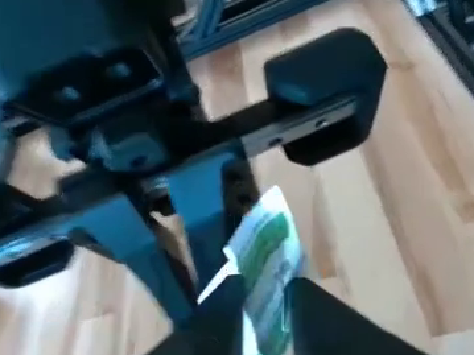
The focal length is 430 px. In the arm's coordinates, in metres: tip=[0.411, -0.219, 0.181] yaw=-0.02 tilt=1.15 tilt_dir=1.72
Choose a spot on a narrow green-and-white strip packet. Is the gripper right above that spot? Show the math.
Narrow green-and-white strip packet: pixel (266, 281)
Where the gripper would land: (273, 300)
Offset right in the image ≈ 0.002 m
Offset up in the image ≈ -0.003 m
Image right, in the arm's axes = (cos(yaw), sin(yaw)) = (cos(-0.02), sin(-0.02)) = (1.000, -0.020)
Image up, in the arm's axes = (-sin(yaw), cos(yaw)) = (0.020, 1.000)
Move = offset right × image right + offset up × image up = 0.002 × (1.000, -0.020) + (-0.003) × (0.020, 1.000) = (0.002, -0.003) m
New position = tip + move = (0.411, -0.219) + (0.002, -0.003) = (0.413, -0.222) m
Distance to move = √(0.002² + (-0.003)²) = 0.004 m
Lined up (within 0.02 m)? 0.004 < 0.02, so yes
